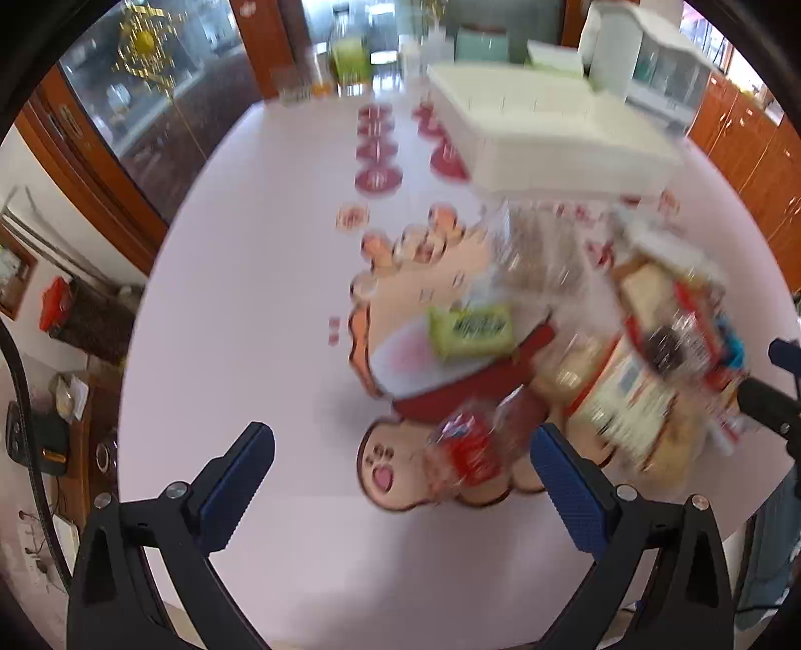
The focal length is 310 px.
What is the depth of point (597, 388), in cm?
17.0
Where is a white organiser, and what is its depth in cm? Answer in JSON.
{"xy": [532, 111], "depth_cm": 37.3}
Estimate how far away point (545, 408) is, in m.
0.209
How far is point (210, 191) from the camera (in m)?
0.357
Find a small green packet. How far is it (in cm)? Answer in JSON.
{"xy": [474, 330], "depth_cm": 22.0}
